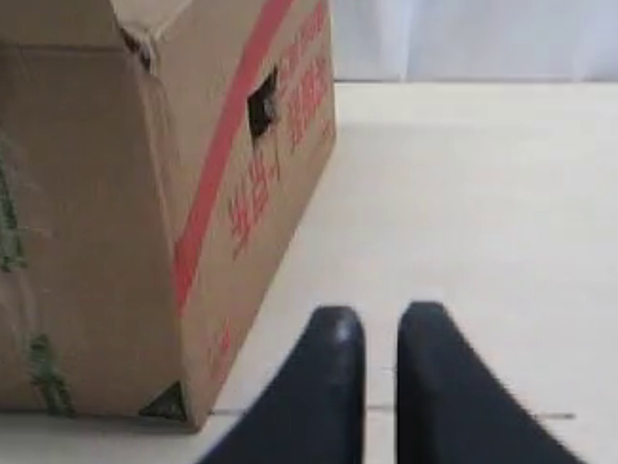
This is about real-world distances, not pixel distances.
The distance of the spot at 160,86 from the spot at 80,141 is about 3.6 centimetres.
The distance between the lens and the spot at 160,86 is 32.5 centimetres.
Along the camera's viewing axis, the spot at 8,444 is 41.6 centimetres out.
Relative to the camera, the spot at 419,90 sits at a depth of 67.6 centimetres.
